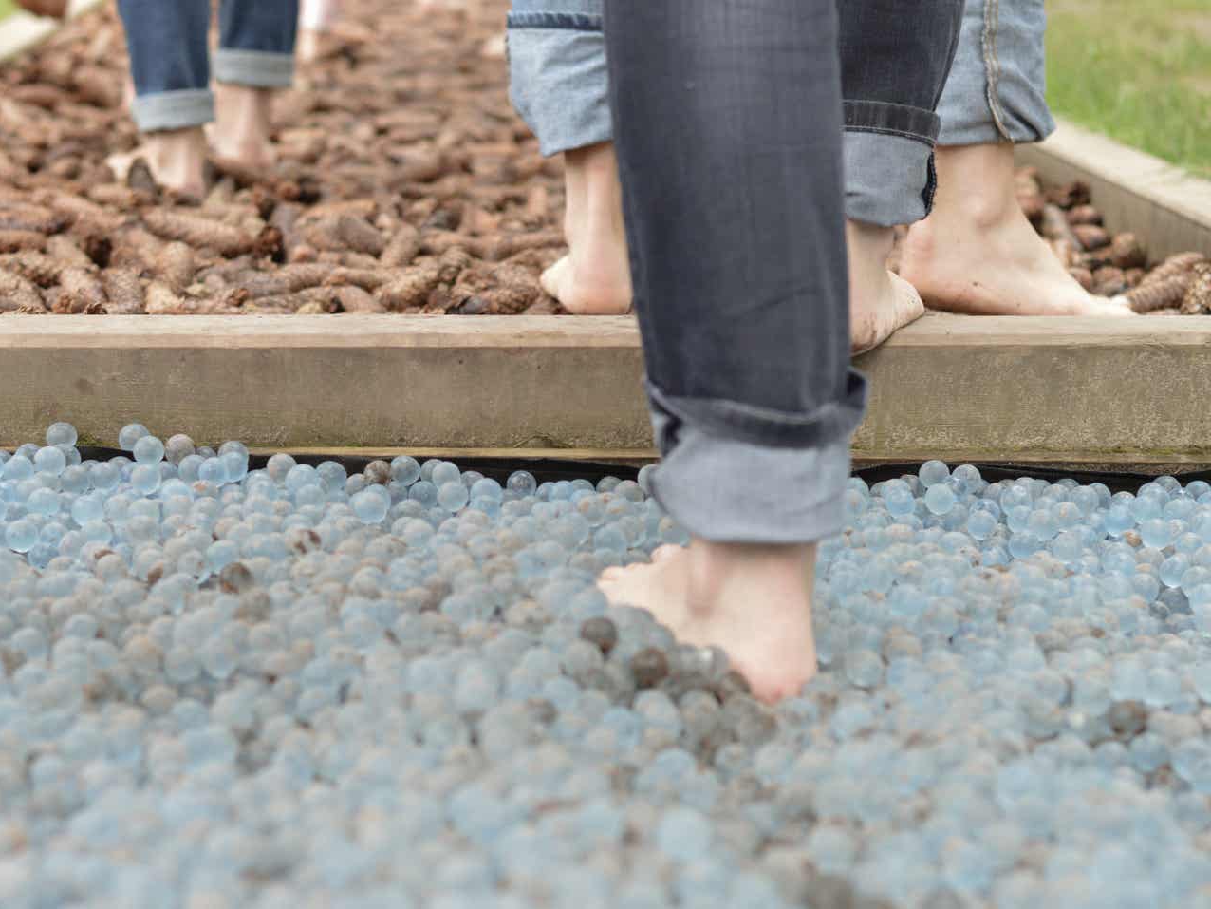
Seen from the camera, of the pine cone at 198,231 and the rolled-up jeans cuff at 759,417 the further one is the pine cone.
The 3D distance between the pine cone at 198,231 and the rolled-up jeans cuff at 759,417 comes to 1.09 m.
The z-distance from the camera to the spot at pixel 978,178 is 2.13 m.
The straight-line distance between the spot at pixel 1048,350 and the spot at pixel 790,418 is 0.53 m.
